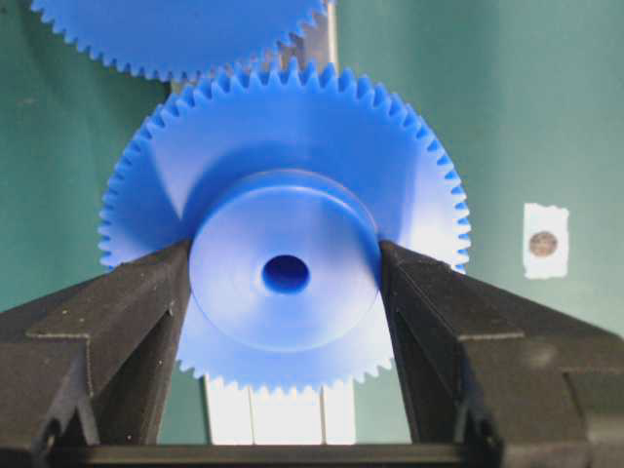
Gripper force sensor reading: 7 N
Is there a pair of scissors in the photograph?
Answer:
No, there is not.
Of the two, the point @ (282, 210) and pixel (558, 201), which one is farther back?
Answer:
Pixel (558, 201).
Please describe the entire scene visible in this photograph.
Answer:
A blue toothed gear with a raised round hub and a central hole lies between the two dark jaws of a gripper. Part of another blue gear is visible at the top, and pale pieces lie beneath the gears. The surface below is green, and a small white patch with a brown round mark is on the right.
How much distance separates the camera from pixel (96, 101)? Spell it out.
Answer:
Twenty-six centimetres.
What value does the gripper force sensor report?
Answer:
7 N
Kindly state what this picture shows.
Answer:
The picture shows a dark gripper positioned around the hub of a blue gear, with part of a second blue gear above it and a green surface below.
